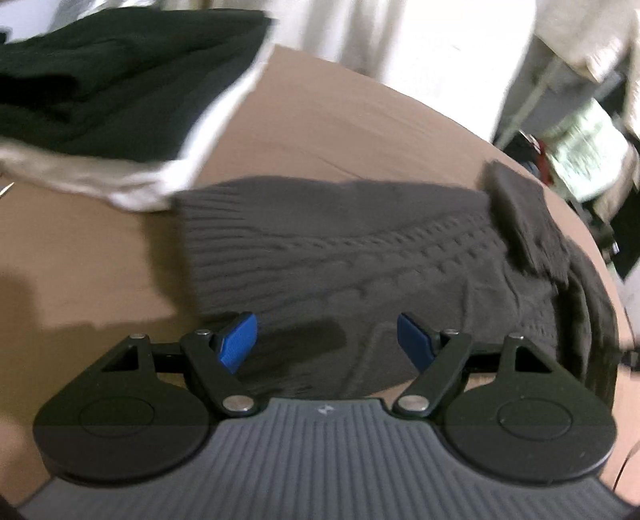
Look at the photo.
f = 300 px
Input: Report the depth value at pixel (348, 49). Answer in cm. Just the number.
Output: 61.8
Input: From this vantage point, how far off is pixel (226, 379)? Answer in cm. Just the number.
Output: 7.2
Input: camera to pixel (301, 170) longer than camera to pixel (471, 351)? Reply YES or NO.
Output: YES
Input: How far from the camera would you say pixel (377, 407) is? Answer in cm. Just the number.
Output: 6.3
Input: the depth at pixel (243, 399)? Answer in cm. Just the number.
Output: 6.4
